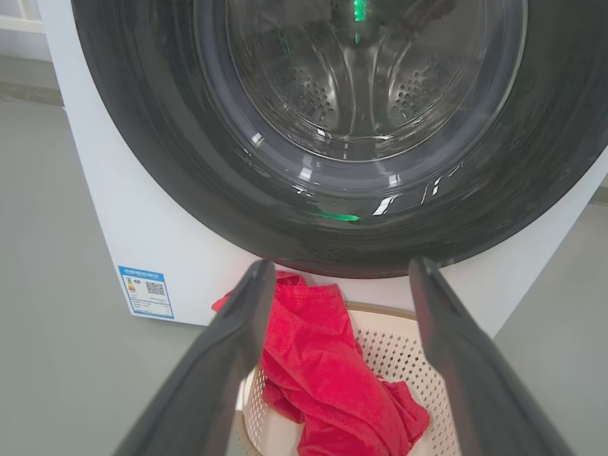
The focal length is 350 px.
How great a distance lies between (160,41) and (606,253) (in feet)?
3.884

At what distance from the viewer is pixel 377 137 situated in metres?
0.392

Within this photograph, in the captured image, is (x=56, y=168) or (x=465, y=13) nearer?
(x=465, y=13)

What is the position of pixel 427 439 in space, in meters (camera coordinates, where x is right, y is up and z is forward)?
(0.169, -0.291, 0.469)

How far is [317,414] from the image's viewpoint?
41.5 cm

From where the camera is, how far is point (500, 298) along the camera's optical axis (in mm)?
461

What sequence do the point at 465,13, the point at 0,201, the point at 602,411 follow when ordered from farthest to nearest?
the point at 0,201, the point at 602,411, the point at 465,13

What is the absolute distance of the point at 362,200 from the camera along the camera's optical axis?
38.7 cm

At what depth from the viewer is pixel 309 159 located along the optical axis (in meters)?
0.409

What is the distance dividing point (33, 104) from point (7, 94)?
0.218 feet

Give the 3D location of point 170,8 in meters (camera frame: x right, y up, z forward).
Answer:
(-0.118, 0.194, 0.307)

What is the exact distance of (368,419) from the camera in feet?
1.323

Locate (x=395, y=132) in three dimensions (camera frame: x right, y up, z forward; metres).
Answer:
(0.104, 0.109, 0.382)

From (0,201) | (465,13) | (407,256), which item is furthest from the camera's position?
(0,201)

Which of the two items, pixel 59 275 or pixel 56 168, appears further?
pixel 56 168

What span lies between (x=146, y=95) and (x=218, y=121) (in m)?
0.068

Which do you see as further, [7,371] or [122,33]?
[7,371]

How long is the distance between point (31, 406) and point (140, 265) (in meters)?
0.233

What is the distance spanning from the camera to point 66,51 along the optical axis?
1.119 feet

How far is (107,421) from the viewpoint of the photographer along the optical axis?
491 mm

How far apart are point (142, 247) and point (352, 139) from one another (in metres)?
0.319

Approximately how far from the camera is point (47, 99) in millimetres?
1074

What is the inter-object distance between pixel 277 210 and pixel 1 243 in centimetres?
67.3
